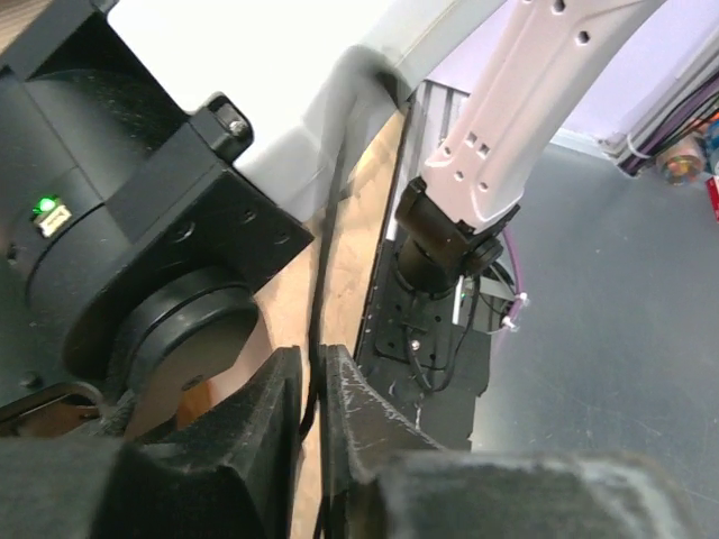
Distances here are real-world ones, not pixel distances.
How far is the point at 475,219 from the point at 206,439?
0.295 metres

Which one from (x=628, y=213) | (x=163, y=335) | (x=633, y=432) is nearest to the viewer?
(x=163, y=335)

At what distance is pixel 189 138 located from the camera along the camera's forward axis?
0.094 m

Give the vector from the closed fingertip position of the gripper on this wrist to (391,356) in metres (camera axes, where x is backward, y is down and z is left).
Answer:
(-0.296, 0.053, -0.043)

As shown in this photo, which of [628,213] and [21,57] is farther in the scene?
[628,213]

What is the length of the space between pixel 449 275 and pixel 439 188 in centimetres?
8.4

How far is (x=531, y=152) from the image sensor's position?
0.983 ft

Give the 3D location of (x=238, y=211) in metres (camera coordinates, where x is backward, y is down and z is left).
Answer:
(-0.105, -0.013, 0.027)

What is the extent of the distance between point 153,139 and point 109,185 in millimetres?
14

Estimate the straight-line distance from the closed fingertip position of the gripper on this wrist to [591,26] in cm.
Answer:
20.4

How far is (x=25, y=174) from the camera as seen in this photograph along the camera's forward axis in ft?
0.328

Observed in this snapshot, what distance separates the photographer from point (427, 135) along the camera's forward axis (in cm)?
60.9

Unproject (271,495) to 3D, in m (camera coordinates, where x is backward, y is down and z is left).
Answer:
(-0.093, 0.045, 0.018)

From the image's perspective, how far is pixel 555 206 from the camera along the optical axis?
1.949ft

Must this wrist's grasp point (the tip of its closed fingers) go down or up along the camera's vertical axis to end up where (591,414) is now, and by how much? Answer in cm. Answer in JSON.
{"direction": "down", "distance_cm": 11.2}

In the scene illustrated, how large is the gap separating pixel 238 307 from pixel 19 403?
0.064 m

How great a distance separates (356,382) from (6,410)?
89 millimetres

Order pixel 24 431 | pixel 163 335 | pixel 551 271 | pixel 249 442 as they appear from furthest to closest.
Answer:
pixel 551 271 > pixel 24 431 > pixel 163 335 > pixel 249 442

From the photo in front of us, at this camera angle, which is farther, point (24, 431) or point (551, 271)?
point (551, 271)

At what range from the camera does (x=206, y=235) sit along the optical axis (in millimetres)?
102

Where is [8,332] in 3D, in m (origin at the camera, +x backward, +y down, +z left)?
(-0.123, 0.017, 0.094)

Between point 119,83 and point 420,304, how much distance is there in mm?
392

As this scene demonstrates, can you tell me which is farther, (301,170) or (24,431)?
(24,431)

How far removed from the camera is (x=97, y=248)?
0.094 m

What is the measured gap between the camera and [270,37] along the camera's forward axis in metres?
0.097

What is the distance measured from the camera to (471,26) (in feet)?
0.445

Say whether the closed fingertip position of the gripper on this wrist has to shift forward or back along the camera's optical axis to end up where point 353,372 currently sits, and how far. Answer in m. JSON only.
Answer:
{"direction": "back", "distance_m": 0.029}
